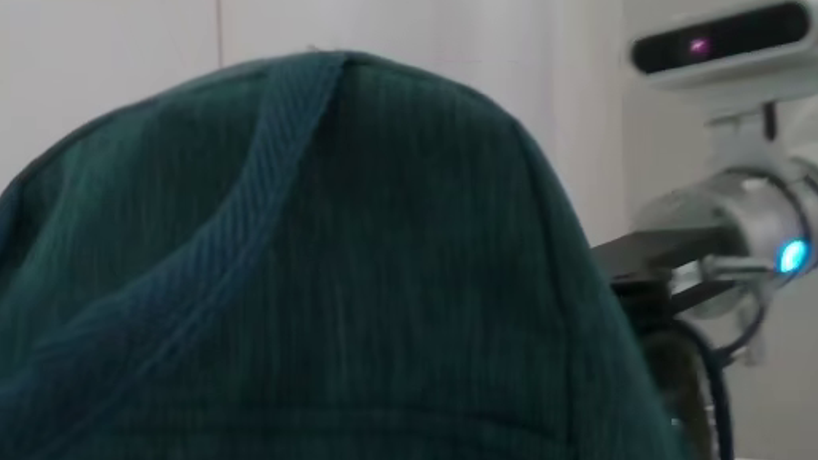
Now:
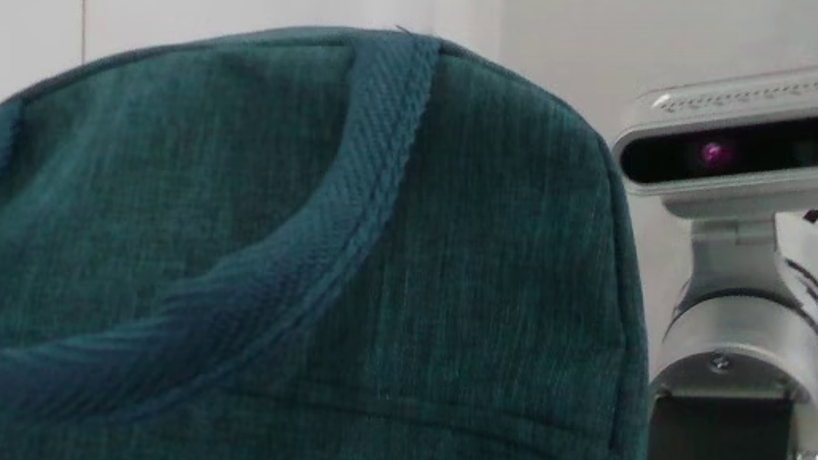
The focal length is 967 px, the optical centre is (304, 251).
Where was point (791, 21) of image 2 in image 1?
out of view
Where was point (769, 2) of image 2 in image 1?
out of view
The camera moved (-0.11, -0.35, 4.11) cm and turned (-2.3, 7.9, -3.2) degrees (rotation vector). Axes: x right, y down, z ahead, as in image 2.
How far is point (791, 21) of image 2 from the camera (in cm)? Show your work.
Same point in image 1: out of view, so can't triangulate
Depth by eye: about 141.9 cm
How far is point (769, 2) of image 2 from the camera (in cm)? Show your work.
Same point in image 1: out of view, so can't triangulate
Depth by eye: about 142.6 cm
